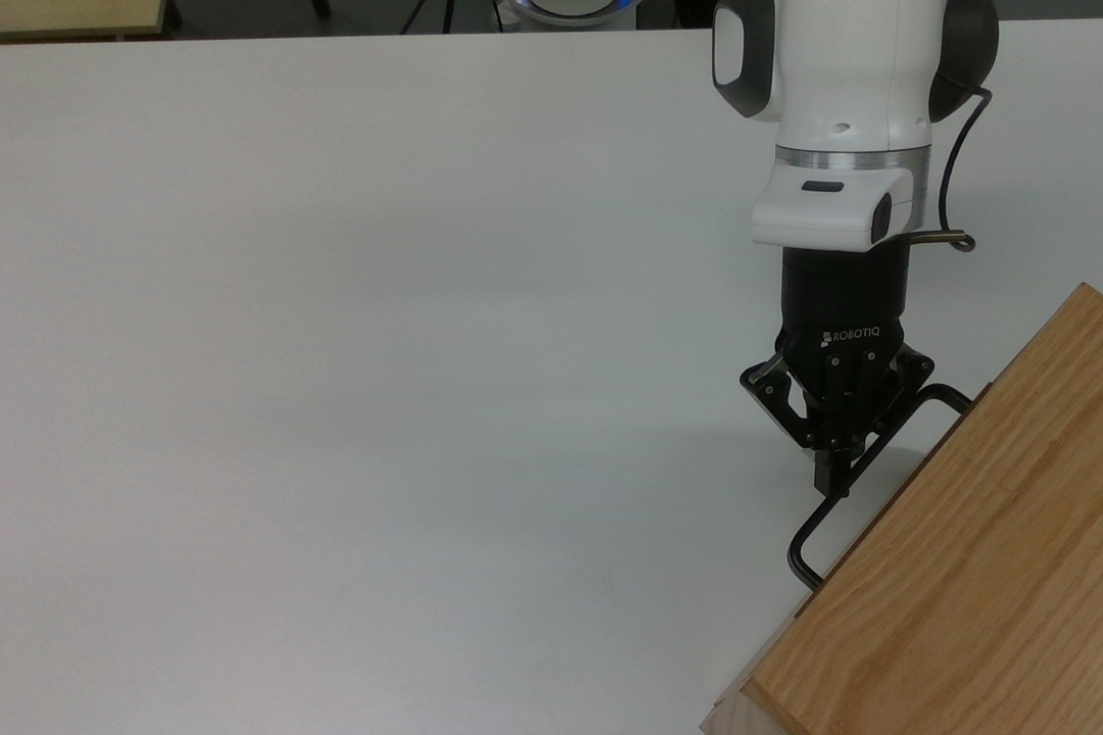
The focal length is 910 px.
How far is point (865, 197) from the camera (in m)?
0.465
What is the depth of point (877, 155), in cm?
49.0
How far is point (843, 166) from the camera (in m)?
0.491
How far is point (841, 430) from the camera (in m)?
0.579
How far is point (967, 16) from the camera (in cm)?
56.1
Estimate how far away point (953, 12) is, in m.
0.560
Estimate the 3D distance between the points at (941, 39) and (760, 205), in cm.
18.8
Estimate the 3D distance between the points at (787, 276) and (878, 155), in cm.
9.3
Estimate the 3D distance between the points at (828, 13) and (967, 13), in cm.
14.2
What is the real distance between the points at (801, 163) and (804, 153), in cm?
0.6
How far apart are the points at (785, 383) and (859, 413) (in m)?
0.054
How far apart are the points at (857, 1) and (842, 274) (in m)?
0.145
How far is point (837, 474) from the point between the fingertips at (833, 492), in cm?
2.3
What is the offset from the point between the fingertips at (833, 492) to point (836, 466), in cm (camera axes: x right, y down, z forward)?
-0.2, -2.0, -2.0
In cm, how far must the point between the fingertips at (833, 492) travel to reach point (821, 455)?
3.6
